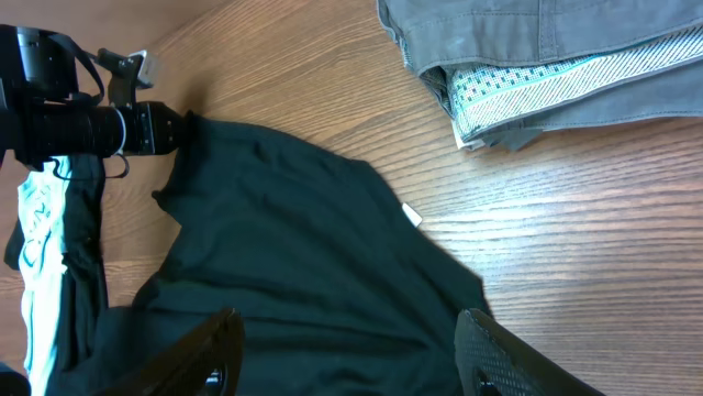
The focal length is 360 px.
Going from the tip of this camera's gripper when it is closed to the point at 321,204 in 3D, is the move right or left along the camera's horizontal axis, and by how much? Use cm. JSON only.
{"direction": "left", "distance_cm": 3.1}

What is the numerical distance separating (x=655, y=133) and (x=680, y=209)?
0.204 feet

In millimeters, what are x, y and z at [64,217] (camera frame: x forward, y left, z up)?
(608, 490, -36)

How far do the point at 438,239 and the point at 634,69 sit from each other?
201 mm

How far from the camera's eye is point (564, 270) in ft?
0.985

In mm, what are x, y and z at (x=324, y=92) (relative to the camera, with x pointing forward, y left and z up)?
(439, 29, 127)

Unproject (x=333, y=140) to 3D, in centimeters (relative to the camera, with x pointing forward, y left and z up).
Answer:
(42.4, 1.8, 6.7)

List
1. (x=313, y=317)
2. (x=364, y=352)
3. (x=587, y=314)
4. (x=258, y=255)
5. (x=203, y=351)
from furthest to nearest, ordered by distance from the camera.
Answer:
1. (x=258, y=255)
2. (x=313, y=317)
3. (x=364, y=352)
4. (x=587, y=314)
5. (x=203, y=351)

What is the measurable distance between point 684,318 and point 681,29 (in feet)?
0.669

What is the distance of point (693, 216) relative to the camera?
26.6cm

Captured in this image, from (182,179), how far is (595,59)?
1.709ft

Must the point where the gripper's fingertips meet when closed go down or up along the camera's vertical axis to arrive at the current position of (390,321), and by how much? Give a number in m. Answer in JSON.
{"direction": "down", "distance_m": 0.091}

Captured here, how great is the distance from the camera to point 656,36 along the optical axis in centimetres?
20.5

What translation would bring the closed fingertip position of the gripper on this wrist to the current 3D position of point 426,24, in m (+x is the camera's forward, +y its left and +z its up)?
(0.159, -0.056, 0.157)

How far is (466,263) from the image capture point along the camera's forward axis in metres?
0.338

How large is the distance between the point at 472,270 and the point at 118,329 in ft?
1.801

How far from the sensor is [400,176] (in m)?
0.380

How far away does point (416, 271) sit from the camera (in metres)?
0.355

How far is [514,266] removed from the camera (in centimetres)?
31.8

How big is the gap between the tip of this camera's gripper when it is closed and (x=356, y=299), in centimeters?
29.6

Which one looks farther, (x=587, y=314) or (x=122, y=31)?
(x=122, y=31)

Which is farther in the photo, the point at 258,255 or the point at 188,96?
the point at 188,96

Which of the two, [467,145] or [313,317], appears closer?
[467,145]

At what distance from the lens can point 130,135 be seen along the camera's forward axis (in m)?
0.427

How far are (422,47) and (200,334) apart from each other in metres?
0.237

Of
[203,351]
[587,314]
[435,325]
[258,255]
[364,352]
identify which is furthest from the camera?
[258,255]

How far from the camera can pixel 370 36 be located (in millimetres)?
418
